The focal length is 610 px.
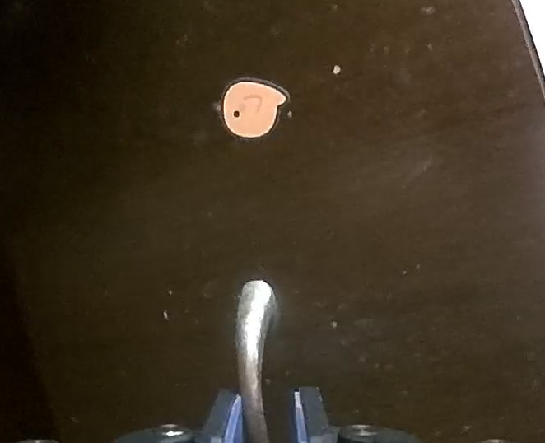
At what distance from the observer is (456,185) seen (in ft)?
0.591

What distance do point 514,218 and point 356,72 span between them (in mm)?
68

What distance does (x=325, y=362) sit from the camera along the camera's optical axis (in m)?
0.208

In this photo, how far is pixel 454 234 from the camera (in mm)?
182

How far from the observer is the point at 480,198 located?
177 millimetres

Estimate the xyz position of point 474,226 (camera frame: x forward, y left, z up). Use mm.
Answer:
(178, -61, -1)

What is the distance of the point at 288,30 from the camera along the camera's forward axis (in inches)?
8.02

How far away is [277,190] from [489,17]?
0.300ft

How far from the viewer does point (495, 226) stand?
0.175 meters

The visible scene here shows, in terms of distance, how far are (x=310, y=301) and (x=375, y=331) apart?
2.5 centimetres

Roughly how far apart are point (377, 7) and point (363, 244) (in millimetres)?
77

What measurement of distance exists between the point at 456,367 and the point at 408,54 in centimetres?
10.0

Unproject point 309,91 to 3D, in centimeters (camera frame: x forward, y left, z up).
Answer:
(20.2, -1.2, 4.3)

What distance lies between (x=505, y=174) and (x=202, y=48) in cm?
11.7

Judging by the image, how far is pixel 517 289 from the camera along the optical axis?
173mm

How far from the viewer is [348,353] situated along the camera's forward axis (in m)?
0.203

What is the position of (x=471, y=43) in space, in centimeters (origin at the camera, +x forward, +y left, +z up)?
(17.3, -5.9, 5.4)

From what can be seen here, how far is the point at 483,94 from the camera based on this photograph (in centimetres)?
17.3
